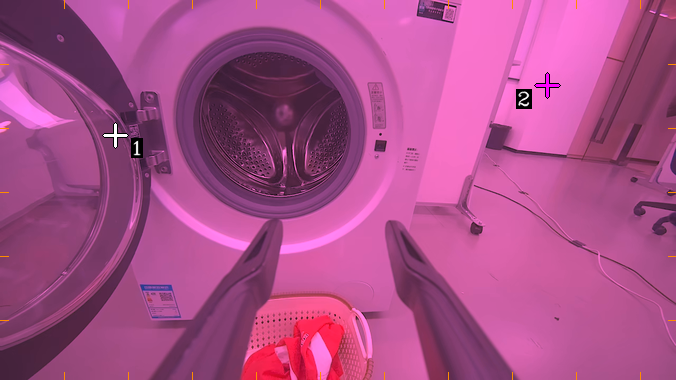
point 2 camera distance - 2716 mm
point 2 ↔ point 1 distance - 3695 mm
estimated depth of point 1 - 293 mm
